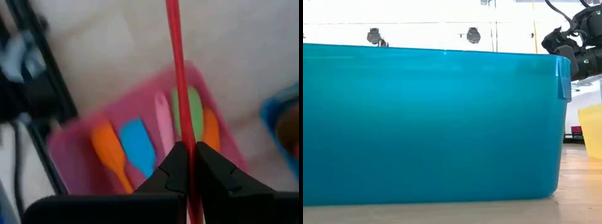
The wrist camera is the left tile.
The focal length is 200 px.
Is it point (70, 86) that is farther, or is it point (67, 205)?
point (70, 86)

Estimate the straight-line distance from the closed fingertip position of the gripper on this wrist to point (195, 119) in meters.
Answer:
0.137

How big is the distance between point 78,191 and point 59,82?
0.496ft

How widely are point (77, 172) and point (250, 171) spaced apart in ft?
0.722

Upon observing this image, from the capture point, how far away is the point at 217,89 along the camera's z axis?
9.42 inches

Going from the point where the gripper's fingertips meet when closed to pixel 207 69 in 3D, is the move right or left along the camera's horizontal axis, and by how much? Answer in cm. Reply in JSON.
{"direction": "right", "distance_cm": 5.0}

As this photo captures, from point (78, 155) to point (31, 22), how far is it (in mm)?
199

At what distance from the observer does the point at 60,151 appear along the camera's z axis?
0.271 meters

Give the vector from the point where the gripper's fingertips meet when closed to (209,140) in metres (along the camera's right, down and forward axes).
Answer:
(0.052, 0.014, 0.132)

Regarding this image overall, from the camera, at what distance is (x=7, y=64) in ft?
1.026

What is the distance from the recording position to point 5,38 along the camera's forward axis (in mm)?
320

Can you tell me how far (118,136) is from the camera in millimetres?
288

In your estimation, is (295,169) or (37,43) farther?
(37,43)

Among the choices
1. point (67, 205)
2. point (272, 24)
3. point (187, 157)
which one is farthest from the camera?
point (272, 24)

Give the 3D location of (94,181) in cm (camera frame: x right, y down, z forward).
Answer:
(-7.3, 9.4, 27.7)

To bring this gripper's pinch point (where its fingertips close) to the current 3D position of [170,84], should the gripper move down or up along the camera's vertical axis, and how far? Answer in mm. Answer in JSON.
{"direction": "up", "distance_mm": 55}

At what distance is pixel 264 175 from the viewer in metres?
0.231

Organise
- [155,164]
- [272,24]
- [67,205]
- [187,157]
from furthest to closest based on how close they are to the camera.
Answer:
1. [155,164]
2. [272,24]
3. [187,157]
4. [67,205]

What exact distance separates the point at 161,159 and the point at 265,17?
0.694ft

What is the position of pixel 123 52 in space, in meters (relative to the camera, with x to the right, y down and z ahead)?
(-0.035, -0.080, 0.276)

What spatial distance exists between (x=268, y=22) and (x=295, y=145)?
5.47 inches

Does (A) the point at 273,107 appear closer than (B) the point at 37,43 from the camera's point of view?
Yes

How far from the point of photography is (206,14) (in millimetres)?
235

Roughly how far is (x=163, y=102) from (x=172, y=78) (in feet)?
0.108

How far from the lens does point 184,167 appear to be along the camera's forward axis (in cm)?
7.4

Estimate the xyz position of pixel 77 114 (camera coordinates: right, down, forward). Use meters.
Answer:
(-0.105, 0.003, 0.306)

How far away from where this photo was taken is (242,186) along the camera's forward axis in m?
0.058
